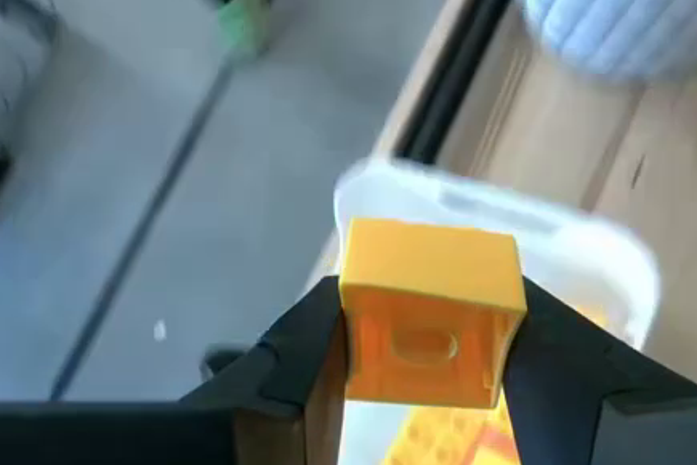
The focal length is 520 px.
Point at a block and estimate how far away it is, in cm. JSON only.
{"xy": [430, 278], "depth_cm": 8.7}
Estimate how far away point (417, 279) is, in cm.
8.6
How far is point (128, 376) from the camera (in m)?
1.576
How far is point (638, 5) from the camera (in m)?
0.221
